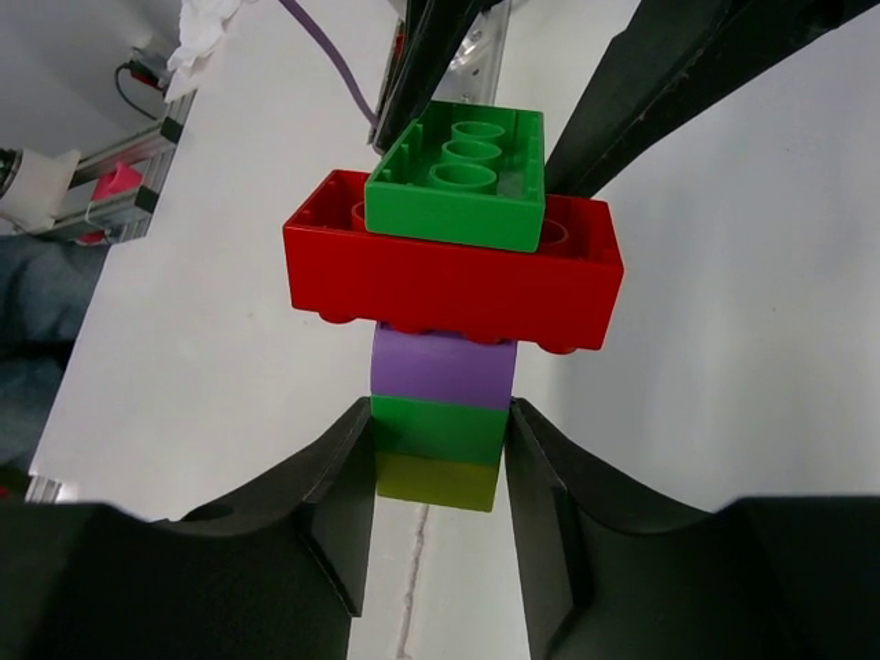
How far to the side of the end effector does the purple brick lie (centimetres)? Right 0.1 cm
